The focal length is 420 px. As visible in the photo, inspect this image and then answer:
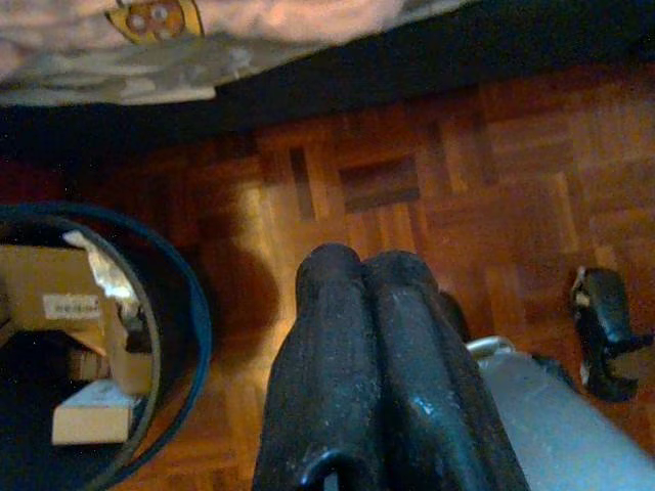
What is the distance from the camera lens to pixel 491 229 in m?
0.655

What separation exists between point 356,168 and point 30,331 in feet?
1.726

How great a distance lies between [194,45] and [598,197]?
618 mm

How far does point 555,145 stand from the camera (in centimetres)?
65.2

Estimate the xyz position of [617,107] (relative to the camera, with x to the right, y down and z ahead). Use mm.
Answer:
(456, -217, 646)

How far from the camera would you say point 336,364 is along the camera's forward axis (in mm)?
57

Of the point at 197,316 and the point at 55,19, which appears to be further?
the point at 197,316

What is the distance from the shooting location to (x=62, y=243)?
19.18 inches

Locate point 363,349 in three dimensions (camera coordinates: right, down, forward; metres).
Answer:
(0.005, 0.015, 0.060)

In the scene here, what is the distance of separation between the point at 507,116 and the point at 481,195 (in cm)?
13.5

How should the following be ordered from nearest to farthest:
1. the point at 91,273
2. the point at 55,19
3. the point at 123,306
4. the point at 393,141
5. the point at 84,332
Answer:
the point at 55,19 < the point at 123,306 < the point at 91,273 < the point at 84,332 < the point at 393,141

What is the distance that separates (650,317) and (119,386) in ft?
2.510

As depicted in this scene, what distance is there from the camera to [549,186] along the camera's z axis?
2.136ft

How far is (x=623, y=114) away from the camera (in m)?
0.645

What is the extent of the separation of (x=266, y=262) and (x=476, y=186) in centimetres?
36.0

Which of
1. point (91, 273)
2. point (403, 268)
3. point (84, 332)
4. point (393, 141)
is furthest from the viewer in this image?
point (393, 141)

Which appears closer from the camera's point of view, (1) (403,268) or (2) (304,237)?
(1) (403,268)

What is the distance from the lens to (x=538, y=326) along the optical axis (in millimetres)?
641

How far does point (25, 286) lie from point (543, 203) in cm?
73.4

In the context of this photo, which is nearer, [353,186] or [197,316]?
[197,316]

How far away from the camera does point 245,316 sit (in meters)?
0.683

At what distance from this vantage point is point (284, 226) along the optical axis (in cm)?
68.2

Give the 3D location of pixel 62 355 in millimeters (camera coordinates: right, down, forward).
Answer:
(-379, 157, 583)
